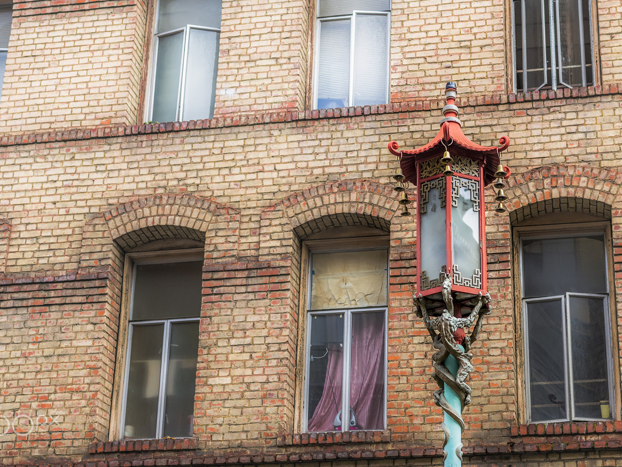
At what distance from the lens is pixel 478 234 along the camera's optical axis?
8.25 meters

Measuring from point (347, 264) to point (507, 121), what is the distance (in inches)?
89.4

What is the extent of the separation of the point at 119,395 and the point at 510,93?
5268 millimetres

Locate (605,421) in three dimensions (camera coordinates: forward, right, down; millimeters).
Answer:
(9979, 2743, 1745)

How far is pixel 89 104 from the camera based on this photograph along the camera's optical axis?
40.8 feet

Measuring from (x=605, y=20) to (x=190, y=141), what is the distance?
15.5 ft

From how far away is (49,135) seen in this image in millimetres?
12360

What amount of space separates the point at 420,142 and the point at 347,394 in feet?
9.11

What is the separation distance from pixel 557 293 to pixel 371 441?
246 centimetres

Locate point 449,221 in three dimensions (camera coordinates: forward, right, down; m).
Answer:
(8.07, 1.04, -0.09)

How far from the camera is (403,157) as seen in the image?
28.7ft

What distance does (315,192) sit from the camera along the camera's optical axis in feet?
37.4

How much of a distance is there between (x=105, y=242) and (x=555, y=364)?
4931 mm

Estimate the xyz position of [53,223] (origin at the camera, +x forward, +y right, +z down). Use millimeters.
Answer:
(11943, -2855, -105)

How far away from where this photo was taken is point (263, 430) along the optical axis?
1052cm

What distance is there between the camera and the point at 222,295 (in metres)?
11.2

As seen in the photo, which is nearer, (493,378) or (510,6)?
(493,378)

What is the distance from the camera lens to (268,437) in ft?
34.4

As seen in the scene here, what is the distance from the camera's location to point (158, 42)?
13.1 meters
